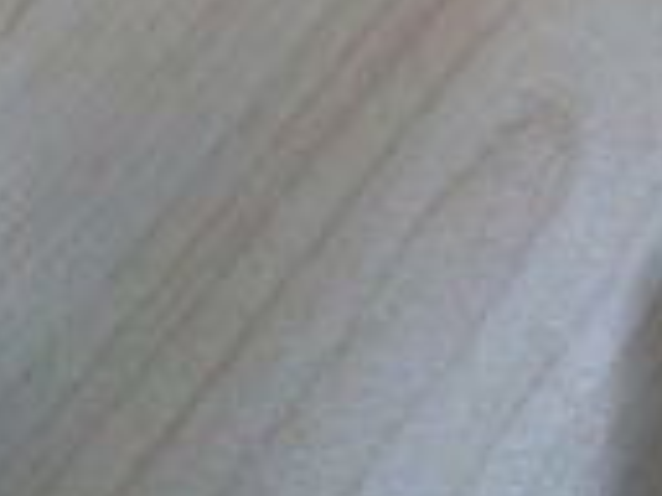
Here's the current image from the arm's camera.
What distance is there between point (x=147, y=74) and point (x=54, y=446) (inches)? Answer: 1.4 in
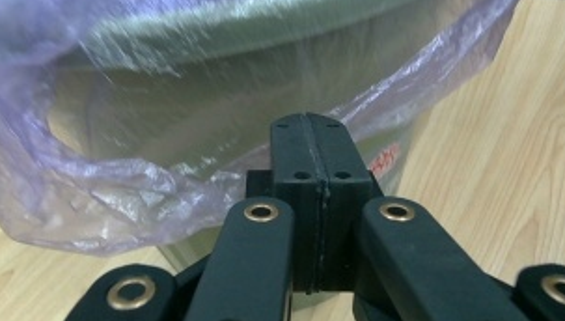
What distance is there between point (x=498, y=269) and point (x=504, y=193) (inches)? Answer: 2.5 in
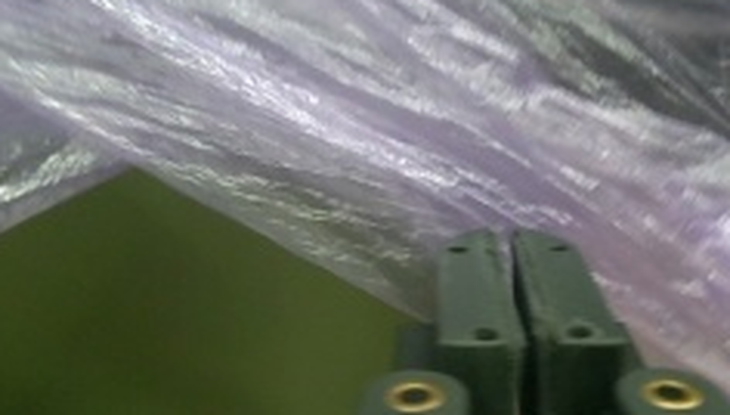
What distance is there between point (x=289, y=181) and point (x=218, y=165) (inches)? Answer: 0.5 in
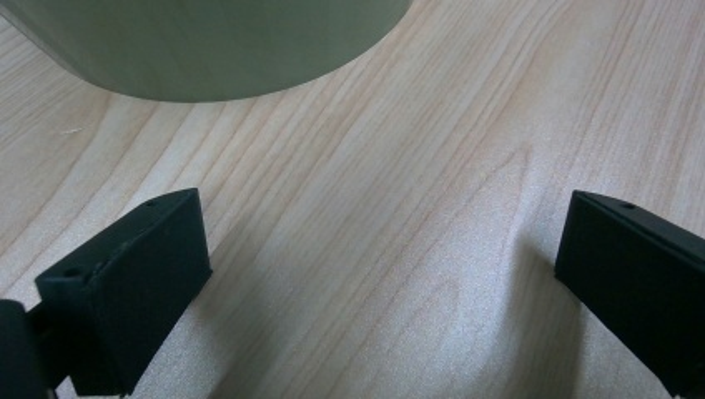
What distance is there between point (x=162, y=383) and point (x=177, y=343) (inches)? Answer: 0.4 in
